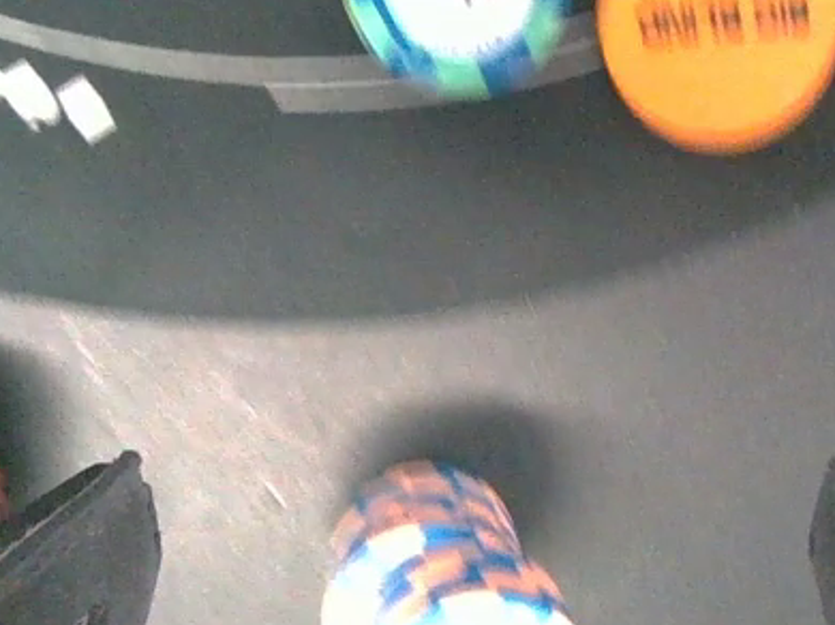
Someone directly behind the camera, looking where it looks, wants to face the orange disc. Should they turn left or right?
Right.
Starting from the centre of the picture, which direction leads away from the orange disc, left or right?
Left.
